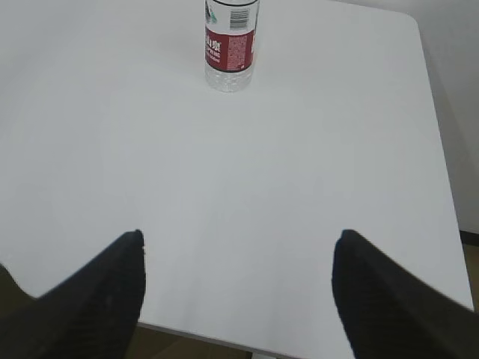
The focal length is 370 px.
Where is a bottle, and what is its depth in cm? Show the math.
Location: (230, 45)
Edge pixels: (205, 45), (254, 45)
Apparent size = 254 − 205 = 49 px
Real size ≈ 6.0 cm
Distance from the camera = focal length × real size / apparent size = 370 × 6.0 / 49 = 45.3 cm
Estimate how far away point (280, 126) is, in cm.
46.9
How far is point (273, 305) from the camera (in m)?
0.34
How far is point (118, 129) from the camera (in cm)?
44.0
